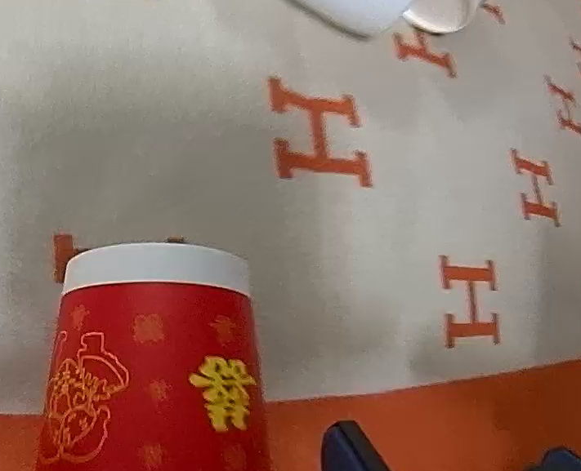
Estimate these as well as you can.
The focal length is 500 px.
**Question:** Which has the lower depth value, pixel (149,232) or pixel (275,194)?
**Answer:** pixel (149,232)

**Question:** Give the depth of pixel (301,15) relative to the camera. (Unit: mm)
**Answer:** 232 mm

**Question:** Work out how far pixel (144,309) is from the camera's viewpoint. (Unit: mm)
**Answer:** 113 mm

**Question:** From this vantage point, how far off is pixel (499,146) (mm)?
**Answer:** 294 mm

